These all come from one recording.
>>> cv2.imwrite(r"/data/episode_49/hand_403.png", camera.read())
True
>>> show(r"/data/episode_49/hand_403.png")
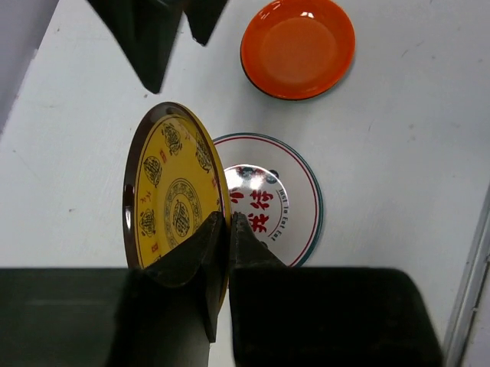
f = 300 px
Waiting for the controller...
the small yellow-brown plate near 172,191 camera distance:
191mm
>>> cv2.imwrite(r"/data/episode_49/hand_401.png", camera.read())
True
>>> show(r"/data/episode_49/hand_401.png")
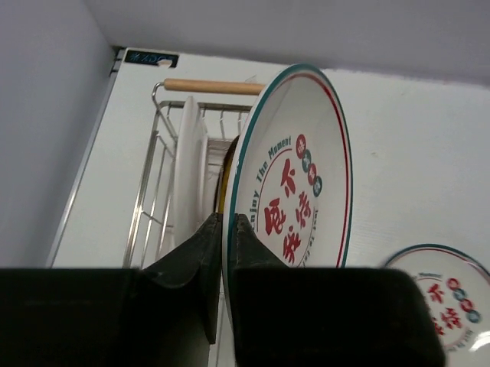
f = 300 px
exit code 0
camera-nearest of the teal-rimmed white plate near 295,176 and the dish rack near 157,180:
the teal-rimmed white plate
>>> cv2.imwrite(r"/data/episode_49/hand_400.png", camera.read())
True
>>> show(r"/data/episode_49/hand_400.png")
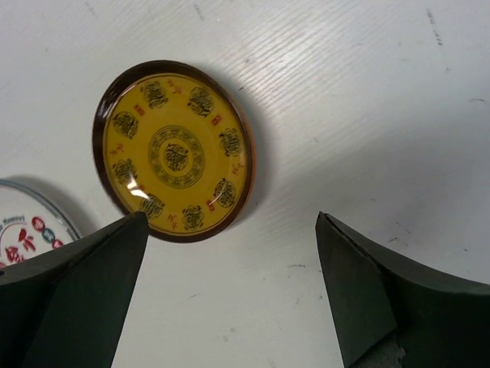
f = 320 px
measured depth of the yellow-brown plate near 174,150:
271mm
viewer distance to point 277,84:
250mm
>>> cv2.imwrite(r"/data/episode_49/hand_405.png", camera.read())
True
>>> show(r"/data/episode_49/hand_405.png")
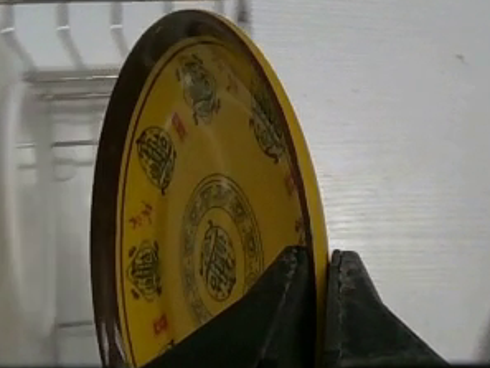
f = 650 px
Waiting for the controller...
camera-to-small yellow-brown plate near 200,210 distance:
207mm
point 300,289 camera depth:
117mm
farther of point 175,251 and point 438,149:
point 438,149
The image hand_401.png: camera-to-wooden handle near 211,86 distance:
368mm
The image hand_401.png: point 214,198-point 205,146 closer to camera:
point 205,146
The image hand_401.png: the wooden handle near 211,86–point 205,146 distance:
82mm
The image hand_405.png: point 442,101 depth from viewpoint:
467mm
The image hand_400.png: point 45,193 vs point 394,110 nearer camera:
point 394,110
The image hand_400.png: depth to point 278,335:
309mm
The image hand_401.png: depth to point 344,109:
559mm
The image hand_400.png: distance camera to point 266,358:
320mm
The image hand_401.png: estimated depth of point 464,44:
499mm
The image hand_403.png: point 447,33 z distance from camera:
399mm
